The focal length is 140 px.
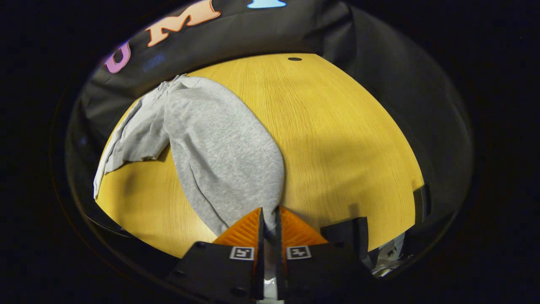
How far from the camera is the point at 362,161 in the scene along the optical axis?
177 mm

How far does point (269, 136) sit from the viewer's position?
202 mm

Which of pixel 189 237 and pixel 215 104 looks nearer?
pixel 189 237

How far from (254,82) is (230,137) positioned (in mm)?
217

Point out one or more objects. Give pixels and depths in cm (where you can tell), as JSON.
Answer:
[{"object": "long grey sleeve", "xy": [223, 156], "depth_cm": 19.3}, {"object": "cloth wall", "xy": [261, 33]}, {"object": "counter", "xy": [337, 139], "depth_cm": 20.0}, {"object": "garment", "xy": [139, 131]}]

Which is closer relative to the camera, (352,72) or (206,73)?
(206,73)

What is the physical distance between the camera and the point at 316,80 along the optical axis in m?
0.30

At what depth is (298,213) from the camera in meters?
0.15

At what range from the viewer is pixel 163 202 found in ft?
0.54

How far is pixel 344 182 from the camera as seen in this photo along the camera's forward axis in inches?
6.48

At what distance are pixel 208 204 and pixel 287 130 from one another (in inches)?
6.81

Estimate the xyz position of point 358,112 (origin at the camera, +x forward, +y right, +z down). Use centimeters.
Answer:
(22.9, 18.5, -10.4)

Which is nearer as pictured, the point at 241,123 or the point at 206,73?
the point at 241,123

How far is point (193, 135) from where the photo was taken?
0.700 ft

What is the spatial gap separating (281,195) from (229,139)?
0.13 metres

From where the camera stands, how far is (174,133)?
0.21m

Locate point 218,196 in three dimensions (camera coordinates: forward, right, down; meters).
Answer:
(0.162, -0.069, 0.061)

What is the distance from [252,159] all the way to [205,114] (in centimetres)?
15.3
